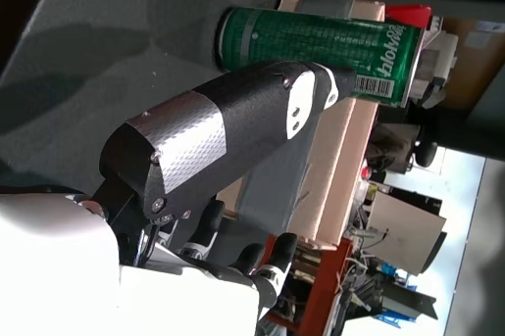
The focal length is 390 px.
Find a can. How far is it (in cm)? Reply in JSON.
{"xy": [319, 51], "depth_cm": 24.2}
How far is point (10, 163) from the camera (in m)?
0.151
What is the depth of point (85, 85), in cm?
17.6
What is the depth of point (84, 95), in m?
0.177
